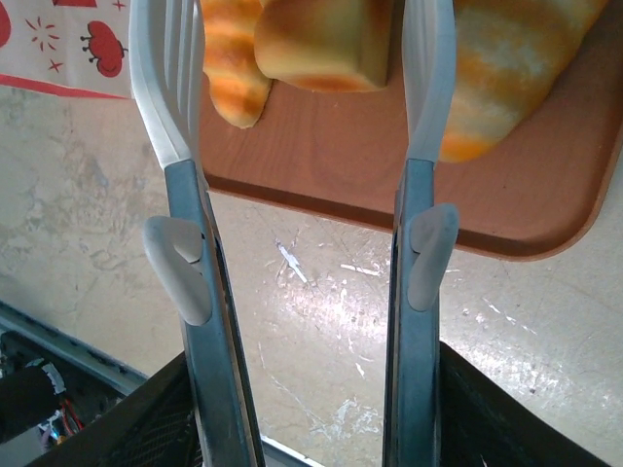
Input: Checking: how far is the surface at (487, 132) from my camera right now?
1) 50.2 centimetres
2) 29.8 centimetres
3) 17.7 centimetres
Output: 3
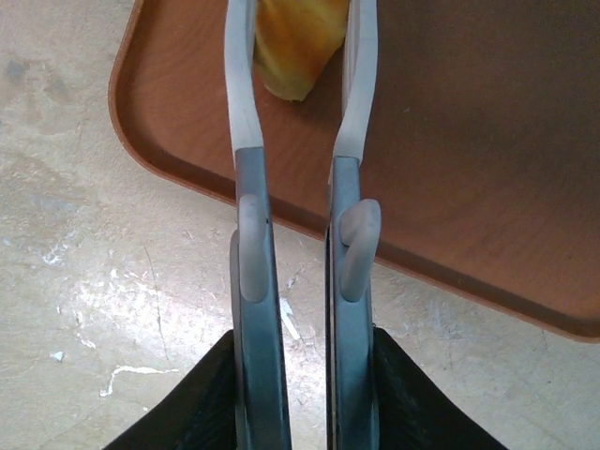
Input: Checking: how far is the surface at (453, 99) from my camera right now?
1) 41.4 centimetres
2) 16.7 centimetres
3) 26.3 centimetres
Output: 2
